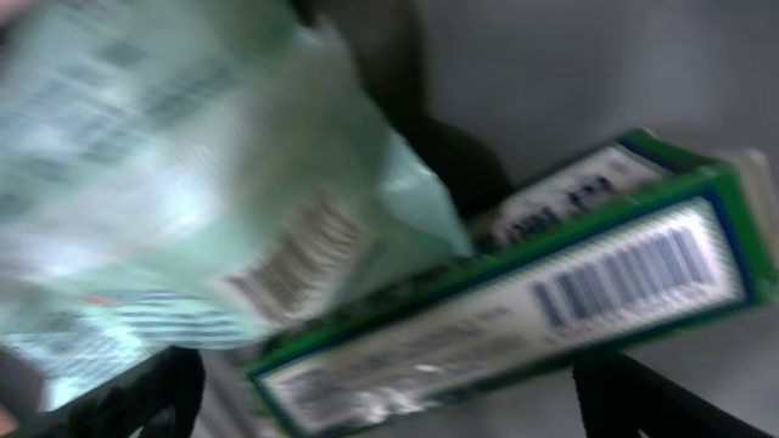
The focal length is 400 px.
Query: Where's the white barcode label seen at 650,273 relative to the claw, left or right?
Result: right
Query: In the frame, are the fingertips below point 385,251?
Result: yes
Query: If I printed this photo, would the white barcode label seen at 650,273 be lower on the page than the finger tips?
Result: no
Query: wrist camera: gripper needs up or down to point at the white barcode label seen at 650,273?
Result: up
